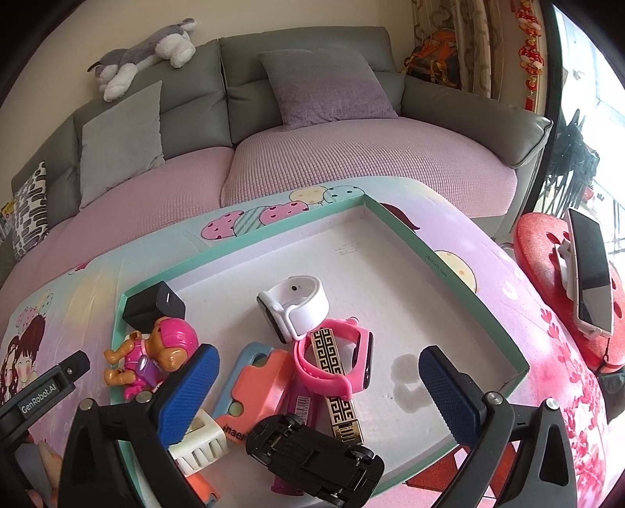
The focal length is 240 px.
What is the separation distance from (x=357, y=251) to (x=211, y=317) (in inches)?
5.85

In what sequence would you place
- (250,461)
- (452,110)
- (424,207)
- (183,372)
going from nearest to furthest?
(183,372), (250,461), (424,207), (452,110)

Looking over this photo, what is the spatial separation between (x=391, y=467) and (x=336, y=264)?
0.173m

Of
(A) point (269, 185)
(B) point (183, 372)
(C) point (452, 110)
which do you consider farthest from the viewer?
(C) point (452, 110)

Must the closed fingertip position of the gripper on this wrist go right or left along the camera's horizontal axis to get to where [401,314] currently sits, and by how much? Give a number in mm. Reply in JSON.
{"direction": "right", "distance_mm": 65}

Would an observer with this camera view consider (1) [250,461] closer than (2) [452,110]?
Yes

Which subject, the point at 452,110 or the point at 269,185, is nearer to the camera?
the point at 269,185

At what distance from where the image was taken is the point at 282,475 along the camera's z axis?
87 mm

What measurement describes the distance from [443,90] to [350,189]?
828 millimetres

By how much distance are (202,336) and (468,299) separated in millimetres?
216

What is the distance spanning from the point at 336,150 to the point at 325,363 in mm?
439

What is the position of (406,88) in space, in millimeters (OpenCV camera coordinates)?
(390, -818, 756)

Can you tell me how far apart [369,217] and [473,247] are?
0.398 feet

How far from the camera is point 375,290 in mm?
196

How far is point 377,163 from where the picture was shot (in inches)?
16.46

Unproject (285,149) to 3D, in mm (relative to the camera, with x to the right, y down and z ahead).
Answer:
(-69, -279, 477)

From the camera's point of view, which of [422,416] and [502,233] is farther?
[502,233]

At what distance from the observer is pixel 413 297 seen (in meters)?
0.187

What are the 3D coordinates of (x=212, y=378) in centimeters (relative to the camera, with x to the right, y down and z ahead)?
(-4.8, 4.7, 9.7)

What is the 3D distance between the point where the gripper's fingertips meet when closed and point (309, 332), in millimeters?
28

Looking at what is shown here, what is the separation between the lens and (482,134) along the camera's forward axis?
0.512 m

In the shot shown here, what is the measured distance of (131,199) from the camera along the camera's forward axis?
448 millimetres

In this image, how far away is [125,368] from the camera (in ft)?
0.393

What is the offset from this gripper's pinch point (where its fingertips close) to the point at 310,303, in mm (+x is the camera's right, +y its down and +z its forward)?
(-5, -20, 18)

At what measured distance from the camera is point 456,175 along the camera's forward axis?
0.437 m

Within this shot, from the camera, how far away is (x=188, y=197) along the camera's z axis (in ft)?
1.362

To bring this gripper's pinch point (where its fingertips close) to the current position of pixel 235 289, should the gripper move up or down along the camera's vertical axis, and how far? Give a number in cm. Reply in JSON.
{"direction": "up", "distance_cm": 2.4}
